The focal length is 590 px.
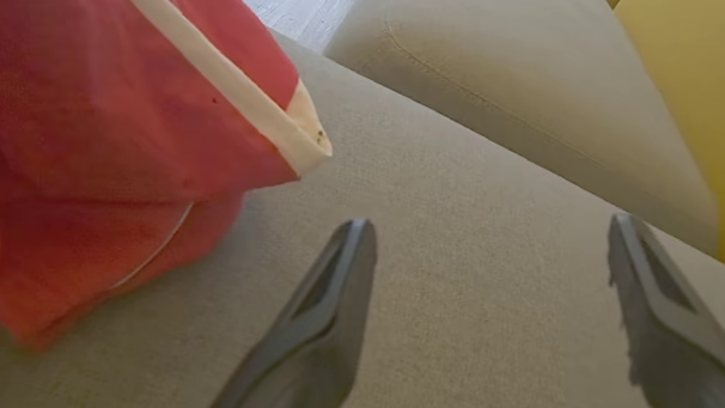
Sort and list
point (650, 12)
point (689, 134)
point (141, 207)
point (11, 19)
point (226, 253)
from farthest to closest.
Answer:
point (650, 12)
point (689, 134)
point (226, 253)
point (141, 207)
point (11, 19)

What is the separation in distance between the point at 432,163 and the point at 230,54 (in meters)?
0.187

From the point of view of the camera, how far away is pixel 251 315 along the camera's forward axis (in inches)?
10.45

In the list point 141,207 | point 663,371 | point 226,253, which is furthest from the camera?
point 226,253

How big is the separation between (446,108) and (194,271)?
46.0 cm

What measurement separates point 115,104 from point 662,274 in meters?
0.159

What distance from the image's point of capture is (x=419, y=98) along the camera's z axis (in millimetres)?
679

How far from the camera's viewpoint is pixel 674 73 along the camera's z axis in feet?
3.624

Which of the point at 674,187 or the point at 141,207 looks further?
the point at 674,187

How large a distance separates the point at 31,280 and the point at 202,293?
0.248ft

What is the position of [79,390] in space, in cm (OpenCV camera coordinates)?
(-9.4, 6.3, 22.2)

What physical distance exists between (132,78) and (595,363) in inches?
10.90

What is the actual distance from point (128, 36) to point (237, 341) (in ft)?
0.412

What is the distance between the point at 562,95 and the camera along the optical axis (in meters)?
0.716

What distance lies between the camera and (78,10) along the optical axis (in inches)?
6.36

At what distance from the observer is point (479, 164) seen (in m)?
0.445

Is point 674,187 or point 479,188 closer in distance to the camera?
point 479,188

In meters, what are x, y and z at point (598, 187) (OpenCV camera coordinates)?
(0.299, -0.021, 0.705)

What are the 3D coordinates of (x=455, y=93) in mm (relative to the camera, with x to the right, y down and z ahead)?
(107, -128, 670)

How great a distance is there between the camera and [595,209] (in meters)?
0.478

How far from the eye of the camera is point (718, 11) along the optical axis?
3.472ft

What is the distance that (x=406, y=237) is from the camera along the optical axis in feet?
1.112

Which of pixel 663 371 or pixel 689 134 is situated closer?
pixel 663 371
